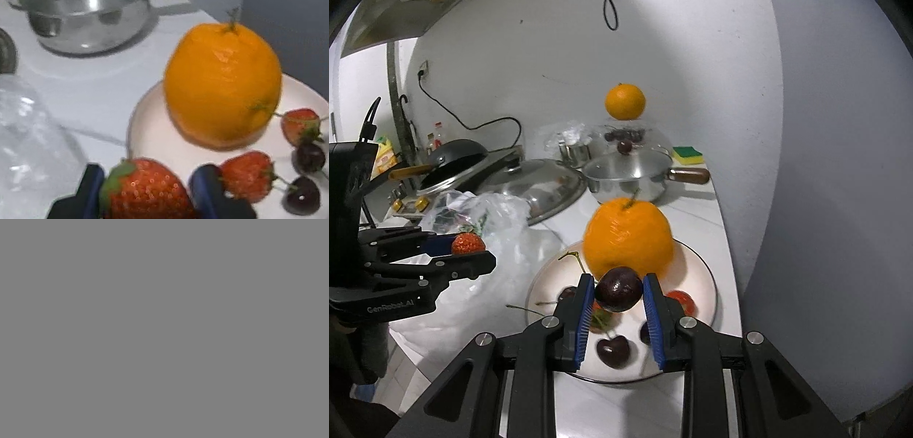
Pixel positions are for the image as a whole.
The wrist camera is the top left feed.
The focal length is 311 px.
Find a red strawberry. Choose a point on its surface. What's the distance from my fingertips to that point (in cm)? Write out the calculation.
Where the fingertips would meet: pixel (147, 179), depth ≈ 13.1 cm
Red strawberry: pixel (150, 203), depth ≈ 9.5 cm
Ahead = object depth − fingertip depth = 9.5 − 13.1 = -3.6 cm
Right of the fingertips ≈ 0.1 cm
Down from the fingertips ≈ -0.1 cm
Straight-line distance = √(ahead² + right² + down²) = √((-3.6)² + 0.1² + (-0.1)²) = 3.6 cm
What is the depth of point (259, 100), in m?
0.201
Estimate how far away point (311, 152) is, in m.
0.209
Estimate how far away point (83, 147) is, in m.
0.259
